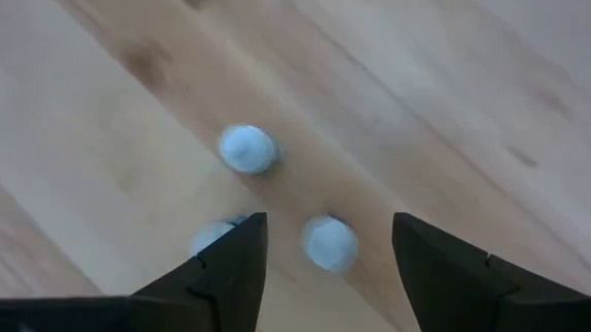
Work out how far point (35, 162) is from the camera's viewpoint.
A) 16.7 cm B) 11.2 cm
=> A
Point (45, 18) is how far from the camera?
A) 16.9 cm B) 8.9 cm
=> A
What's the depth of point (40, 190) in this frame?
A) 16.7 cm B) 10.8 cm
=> A
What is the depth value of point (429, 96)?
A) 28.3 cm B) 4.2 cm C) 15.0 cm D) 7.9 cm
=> C
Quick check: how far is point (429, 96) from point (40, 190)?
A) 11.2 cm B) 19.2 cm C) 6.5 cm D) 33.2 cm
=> B
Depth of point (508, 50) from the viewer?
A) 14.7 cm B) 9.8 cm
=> A
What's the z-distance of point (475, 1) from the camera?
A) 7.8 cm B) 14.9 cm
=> B
